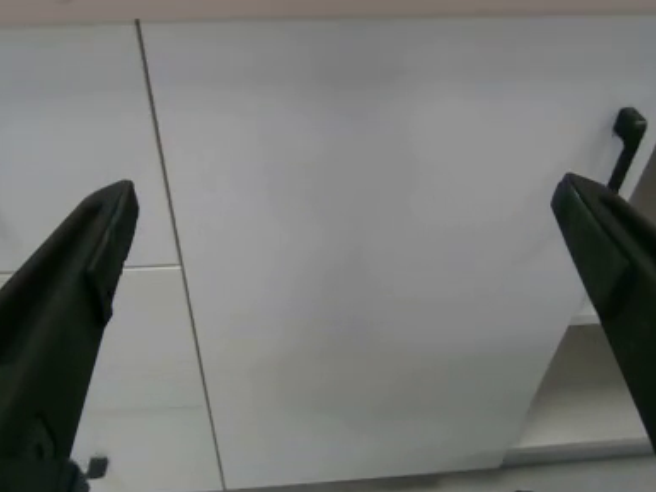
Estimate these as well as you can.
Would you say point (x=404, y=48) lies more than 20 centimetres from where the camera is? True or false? True
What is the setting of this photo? The camera is facing the white fronts of a cabinet, with some shelf space visible at the right.
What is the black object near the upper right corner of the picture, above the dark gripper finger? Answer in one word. Handle
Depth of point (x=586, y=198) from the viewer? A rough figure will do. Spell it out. Twelve centimetres
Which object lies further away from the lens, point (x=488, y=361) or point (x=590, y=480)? Point (x=590, y=480)
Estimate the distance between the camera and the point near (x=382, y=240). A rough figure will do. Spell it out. Forty-nine centimetres
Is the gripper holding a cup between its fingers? No, it isn't holding a cup.
